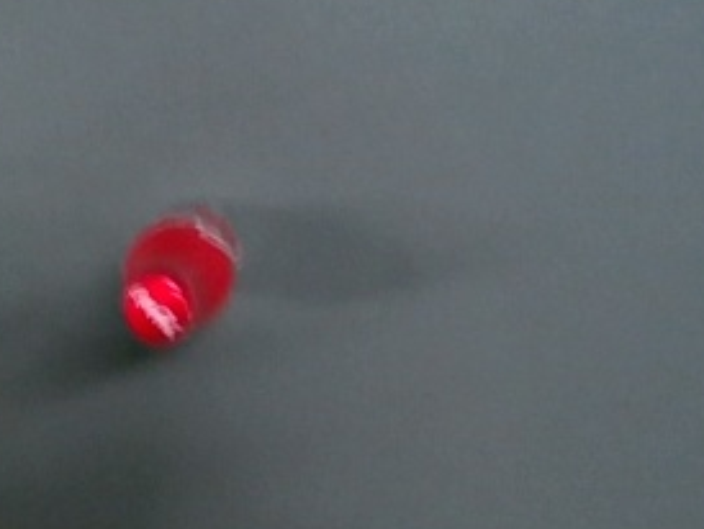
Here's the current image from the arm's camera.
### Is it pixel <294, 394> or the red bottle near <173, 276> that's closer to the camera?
red bottle near <173, 276>

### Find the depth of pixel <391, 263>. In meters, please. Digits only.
0.586

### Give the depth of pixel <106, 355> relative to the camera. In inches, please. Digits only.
22.9

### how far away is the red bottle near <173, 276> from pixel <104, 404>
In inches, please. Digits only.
8.4

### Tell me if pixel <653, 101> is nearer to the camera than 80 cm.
yep

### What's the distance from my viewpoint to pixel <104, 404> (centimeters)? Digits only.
58.6

